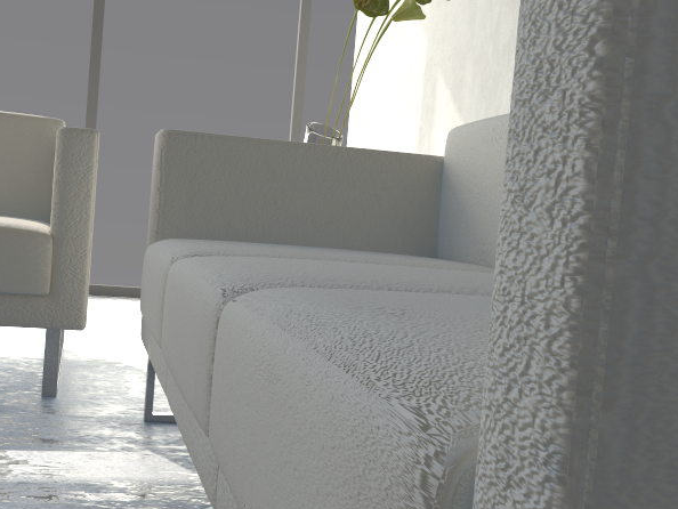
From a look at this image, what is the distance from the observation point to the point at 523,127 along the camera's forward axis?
0.32 meters

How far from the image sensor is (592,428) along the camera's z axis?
10.8 inches

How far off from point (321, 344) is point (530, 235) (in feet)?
0.85

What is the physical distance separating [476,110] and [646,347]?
7.83 ft

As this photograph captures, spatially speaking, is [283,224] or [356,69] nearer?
[283,224]

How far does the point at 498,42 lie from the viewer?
251cm

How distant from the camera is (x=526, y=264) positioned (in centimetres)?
31

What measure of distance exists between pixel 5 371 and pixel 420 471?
2286 mm

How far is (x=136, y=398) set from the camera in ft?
7.43

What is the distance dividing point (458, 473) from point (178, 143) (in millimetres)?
1719

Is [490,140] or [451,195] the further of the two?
[451,195]

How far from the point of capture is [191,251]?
1.51 metres

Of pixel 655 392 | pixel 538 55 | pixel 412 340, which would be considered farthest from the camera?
pixel 412 340

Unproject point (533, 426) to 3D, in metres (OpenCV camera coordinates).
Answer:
(0.06, 0.05, 0.29)

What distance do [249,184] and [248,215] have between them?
0.06 m

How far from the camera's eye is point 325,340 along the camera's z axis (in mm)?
553

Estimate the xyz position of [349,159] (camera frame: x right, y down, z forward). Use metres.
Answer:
(0.02, -0.20, 2.10)

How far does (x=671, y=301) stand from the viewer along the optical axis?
276 mm

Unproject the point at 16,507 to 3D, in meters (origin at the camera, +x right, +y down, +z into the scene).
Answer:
(-0.45, 0.35, 1.40)

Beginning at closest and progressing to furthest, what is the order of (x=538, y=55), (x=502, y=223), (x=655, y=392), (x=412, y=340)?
(x=655, y=392) < (x=538, y=55) < (x=502, y=223) < (x=412, y=340)

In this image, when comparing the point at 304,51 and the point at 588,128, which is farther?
the point at 304,51

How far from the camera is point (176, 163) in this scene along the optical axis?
2.01 metres

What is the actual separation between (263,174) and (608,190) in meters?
1.80
